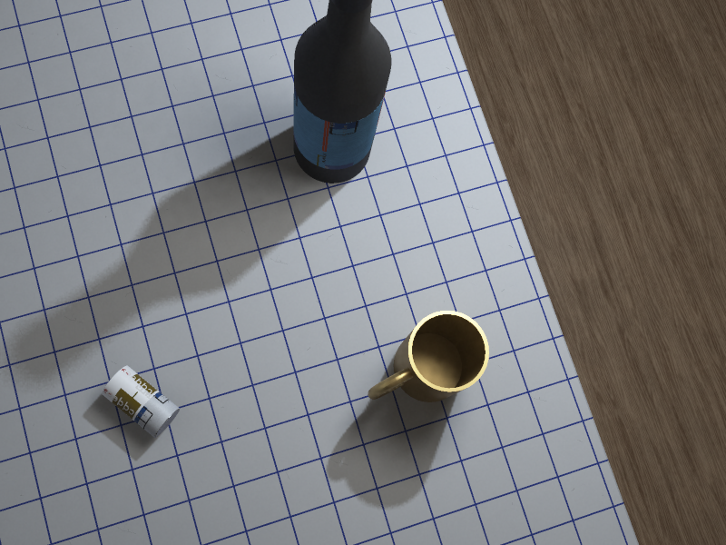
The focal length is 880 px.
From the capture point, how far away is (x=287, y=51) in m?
0.883

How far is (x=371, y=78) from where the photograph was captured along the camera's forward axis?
2.177 ft

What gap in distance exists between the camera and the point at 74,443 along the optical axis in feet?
2.563

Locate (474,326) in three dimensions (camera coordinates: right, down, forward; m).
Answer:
(0.092, 0.045, 0.729)

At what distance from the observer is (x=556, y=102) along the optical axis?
1618 mm

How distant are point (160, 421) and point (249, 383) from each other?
8.9cm

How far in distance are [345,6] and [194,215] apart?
322 mm

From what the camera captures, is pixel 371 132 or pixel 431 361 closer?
pixel 371 132

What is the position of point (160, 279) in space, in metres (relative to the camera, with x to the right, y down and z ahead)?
(-0.190, 0.006, 0.820)

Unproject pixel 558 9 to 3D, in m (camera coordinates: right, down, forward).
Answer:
(0.370, -0.498, 1.662)

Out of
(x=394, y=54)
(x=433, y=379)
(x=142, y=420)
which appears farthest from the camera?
(x=394, y=54)

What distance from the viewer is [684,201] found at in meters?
1.595

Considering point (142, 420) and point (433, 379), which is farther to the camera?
point (433, 379)

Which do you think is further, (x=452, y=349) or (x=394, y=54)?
(x=394, y=54)

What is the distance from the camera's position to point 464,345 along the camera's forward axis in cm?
79.3

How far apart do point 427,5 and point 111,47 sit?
0.323 m

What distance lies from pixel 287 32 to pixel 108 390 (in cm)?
39.4

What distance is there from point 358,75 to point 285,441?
0.339 metres

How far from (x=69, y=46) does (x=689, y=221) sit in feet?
3.756

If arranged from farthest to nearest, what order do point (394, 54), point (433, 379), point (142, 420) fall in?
point (394, 54) > point (433, 379) > point (142, 420)

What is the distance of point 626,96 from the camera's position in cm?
163.2

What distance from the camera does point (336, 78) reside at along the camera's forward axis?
65.4 cm

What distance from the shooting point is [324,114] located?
699 millimetres
